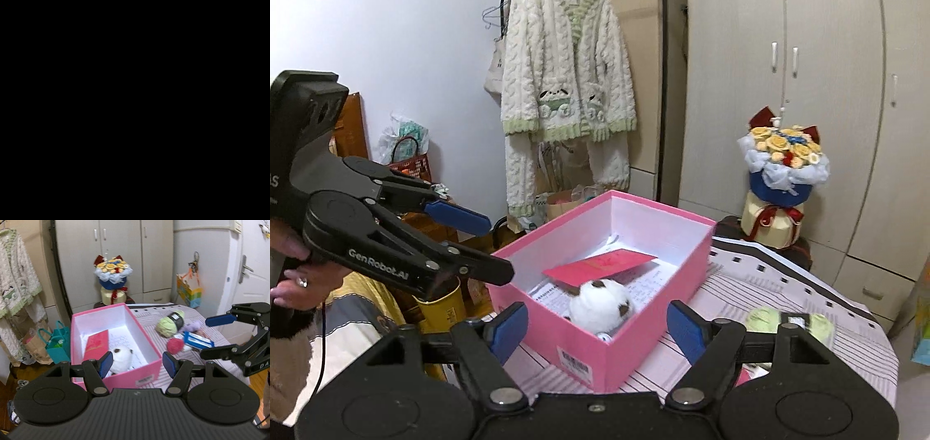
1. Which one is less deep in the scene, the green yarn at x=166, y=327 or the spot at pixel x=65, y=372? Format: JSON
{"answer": "spot at pixel x=65, y=372"}
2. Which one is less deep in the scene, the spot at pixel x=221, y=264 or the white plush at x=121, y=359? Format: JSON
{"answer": "white plush at x=121, y=359"}
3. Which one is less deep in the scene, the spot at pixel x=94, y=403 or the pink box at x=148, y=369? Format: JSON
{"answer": "spot at pixel x=94, y=403"}
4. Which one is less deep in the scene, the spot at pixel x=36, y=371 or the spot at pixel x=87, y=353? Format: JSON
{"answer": "spot at pixel x=87, y=353"}
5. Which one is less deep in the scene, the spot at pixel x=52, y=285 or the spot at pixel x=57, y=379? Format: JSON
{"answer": "spot at pixel x=57, y=379"}
